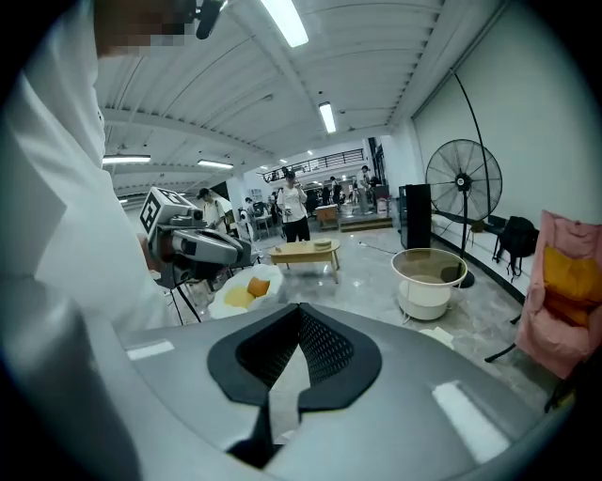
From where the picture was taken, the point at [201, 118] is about 1.73 metres away.
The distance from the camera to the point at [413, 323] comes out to 0.84 metres.
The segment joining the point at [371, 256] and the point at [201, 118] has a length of 3.79 metres.
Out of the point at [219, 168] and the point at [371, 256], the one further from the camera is the point at [219, 168].
